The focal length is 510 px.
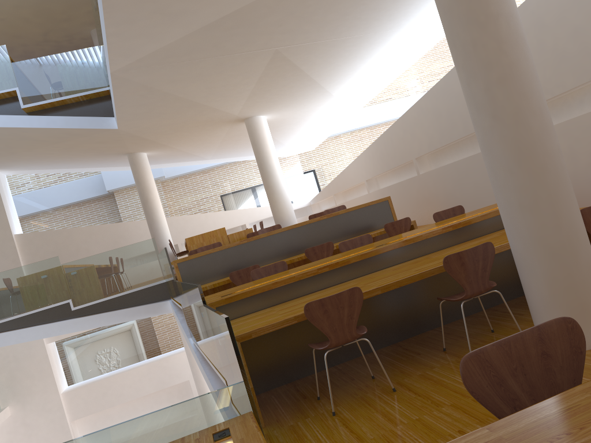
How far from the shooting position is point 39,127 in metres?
8.85

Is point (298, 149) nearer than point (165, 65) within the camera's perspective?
No

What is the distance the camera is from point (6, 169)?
12.8m

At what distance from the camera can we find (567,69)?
15.5 feet

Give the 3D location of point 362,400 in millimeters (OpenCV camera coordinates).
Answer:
(417, 1111, 3174)

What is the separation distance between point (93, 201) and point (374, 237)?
8.91m

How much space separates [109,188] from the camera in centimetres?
1351

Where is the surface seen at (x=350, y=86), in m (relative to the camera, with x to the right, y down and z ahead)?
(0.97, -2.38, 8.98)

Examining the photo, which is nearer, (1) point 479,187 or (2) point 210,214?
(1) point 479,187

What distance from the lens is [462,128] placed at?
6.53 m

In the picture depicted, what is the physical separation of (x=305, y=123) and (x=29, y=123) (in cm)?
541

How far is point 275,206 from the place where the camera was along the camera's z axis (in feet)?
32.5

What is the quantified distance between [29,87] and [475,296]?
844 cm

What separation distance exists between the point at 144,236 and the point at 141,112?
576 centimetres

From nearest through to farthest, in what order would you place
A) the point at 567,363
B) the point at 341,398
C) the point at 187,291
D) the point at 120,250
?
the point at 567,363 → the point at 341,398 → the point at 187,291 → the point at 120,250

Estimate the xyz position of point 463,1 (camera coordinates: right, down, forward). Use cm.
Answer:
(98, -128, 298)

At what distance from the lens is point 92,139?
9.86 meters

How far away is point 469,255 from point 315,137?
31.5 ft

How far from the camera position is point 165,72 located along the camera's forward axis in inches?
254

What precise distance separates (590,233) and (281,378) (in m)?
2.50

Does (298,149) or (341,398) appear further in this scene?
(298,149)

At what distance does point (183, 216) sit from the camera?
13624 mm

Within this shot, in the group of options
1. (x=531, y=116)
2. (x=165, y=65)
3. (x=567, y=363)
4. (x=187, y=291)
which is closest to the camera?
(x=567, y=363)
